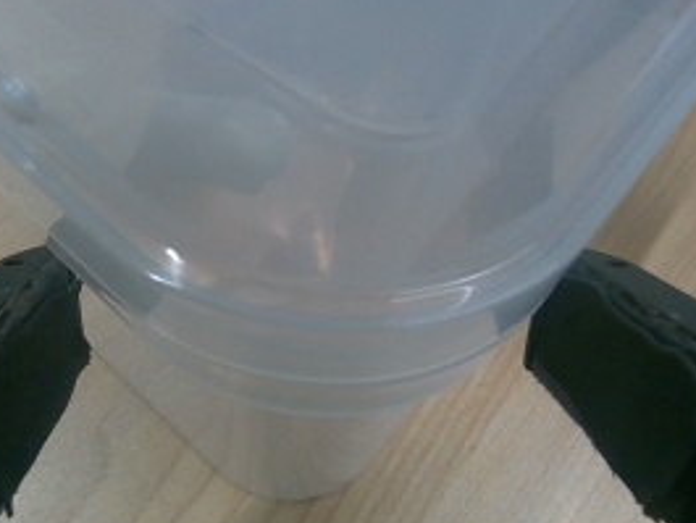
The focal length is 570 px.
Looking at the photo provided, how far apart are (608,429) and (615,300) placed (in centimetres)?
1.9

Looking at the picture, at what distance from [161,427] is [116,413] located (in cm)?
1.4

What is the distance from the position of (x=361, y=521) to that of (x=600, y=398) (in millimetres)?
83

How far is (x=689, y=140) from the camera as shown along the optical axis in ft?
0.81

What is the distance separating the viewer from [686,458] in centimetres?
7.7

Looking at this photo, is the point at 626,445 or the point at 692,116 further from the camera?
the point at 692,116

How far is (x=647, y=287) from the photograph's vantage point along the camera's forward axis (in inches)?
3.60

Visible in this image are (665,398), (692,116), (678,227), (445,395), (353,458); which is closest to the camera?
(665,398)

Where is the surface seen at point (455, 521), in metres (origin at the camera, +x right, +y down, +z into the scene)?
(0.028, 0.069, 0.153)

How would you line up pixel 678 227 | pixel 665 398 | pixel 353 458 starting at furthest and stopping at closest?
pixel 678 227 > pixel 353 458 > pixel 665 398

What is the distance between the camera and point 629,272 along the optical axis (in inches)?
3.80

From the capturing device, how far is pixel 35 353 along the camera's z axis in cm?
7.8

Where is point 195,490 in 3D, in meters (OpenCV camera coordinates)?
(-0.041, 0.062, 0.147)

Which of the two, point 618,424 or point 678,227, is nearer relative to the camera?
point 618,424

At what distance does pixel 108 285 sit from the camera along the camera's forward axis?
80 mm

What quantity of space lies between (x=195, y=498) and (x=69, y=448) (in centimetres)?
3.8

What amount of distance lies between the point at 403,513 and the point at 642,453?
84 mm

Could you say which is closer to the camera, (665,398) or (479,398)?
(665,398)

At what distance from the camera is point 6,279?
0.08 meters

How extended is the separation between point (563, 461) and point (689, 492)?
95 millimetres

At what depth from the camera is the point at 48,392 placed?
0.08 meters

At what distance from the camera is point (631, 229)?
0.714 feet

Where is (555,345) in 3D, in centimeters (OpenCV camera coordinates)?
(3.4, 1.4, 10.1)
